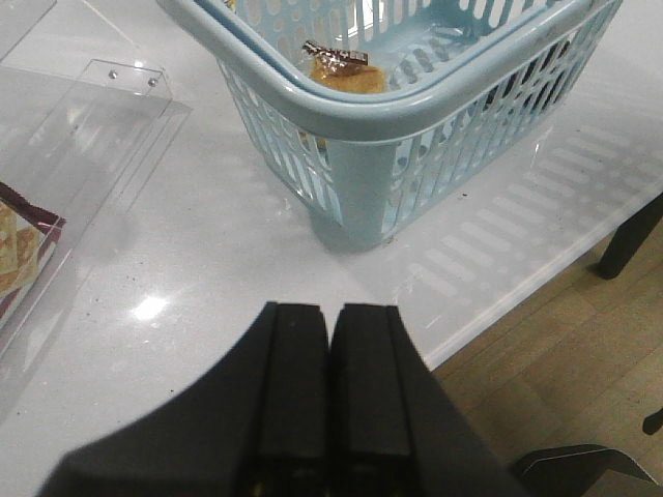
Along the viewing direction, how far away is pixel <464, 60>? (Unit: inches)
9.6 in.
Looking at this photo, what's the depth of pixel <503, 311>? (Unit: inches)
14.5 in.
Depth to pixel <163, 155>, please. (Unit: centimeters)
46.8 cm.
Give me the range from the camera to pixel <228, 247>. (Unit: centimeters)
40.9 cm.
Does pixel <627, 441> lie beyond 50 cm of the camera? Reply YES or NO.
YES.
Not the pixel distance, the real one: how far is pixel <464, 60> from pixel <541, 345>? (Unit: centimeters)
104.2 cm.
